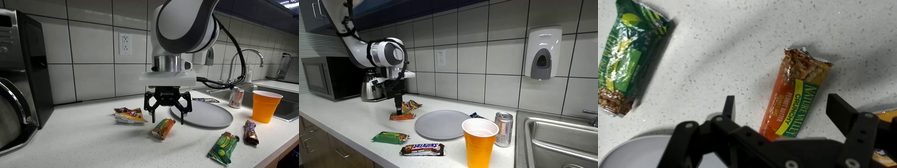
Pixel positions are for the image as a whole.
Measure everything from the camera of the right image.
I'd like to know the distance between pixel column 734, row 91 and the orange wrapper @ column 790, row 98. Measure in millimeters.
~67 millimeters.
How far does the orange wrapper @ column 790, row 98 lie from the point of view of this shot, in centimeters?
~17.4 centimeters.
